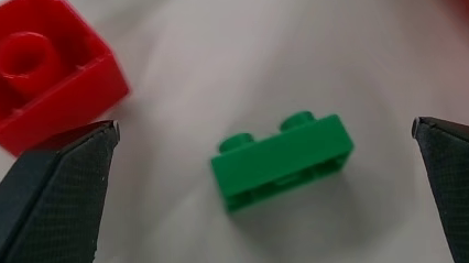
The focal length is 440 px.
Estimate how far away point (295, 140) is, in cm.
10.1
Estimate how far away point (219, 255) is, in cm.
10.5
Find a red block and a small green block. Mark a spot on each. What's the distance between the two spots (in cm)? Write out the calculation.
Red block: at (28, 78), depth ≈ 9.9 cm
Small green block: at (283, 163), depth ≈ 9.9 cm
Gap in the image plane ≈ 6.1 cm
Depth gap = 9.9 − 9.9 = 0.0 cm
Straight-line distance = √(gap in the image plane² + depth gap²) = √(6.1² + 0.0²) = 6.1 cm
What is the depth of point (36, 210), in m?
0.063
